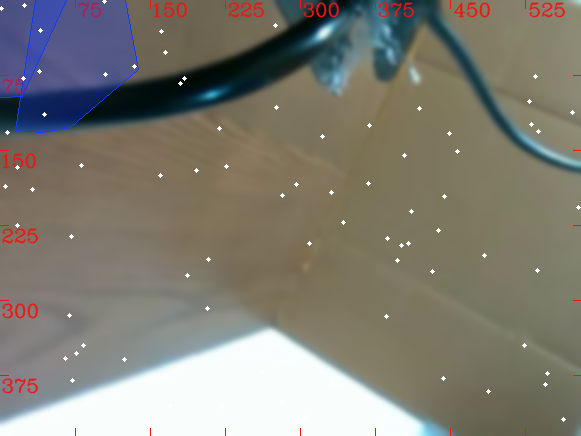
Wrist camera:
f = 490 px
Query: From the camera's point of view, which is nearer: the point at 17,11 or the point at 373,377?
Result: The point at 17,11
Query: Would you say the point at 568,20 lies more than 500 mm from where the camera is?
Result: Yes
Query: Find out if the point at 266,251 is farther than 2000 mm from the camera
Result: No
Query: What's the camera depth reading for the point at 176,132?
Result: 517 mm
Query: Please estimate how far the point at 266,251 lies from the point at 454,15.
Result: 548 mm
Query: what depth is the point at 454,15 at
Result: 870 mm
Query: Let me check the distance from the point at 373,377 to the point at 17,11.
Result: 794 mm
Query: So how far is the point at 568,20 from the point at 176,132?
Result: 699 mm
